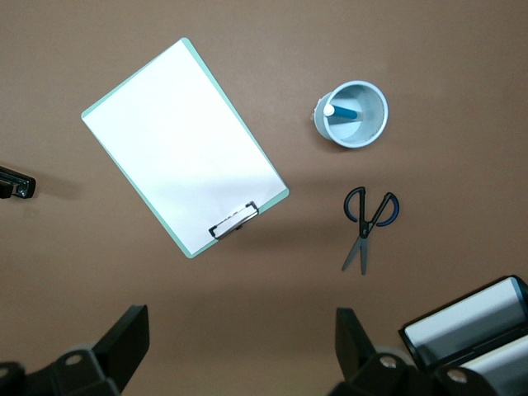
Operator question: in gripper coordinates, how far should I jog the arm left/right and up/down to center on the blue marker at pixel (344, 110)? You'd move 12.8 centimeters to the right and 15.3 centimeters up.
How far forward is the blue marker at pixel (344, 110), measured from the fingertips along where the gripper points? 31.8 centimeters or so.
